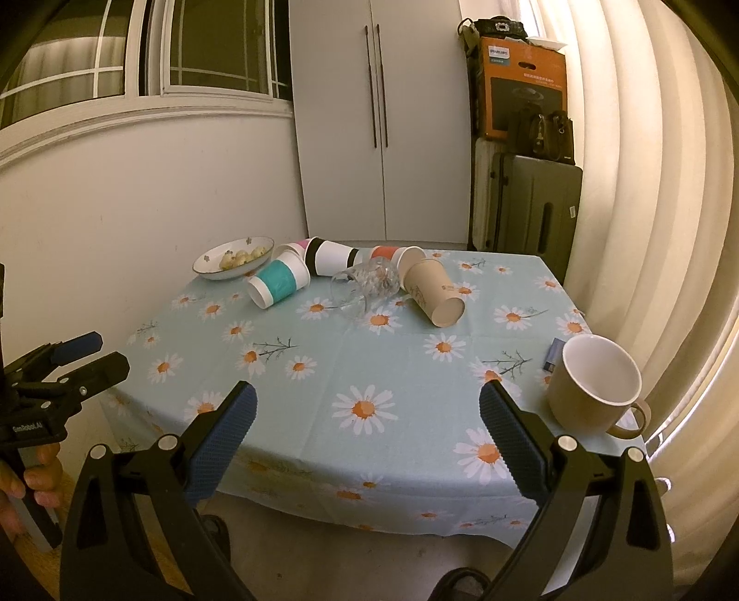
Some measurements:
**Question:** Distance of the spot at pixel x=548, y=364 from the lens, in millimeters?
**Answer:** around 289 millimeters

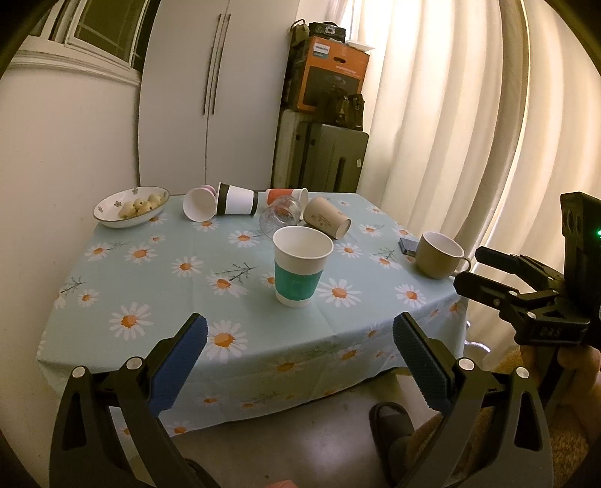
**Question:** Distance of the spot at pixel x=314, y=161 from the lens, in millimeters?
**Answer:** around 1253 millimeters

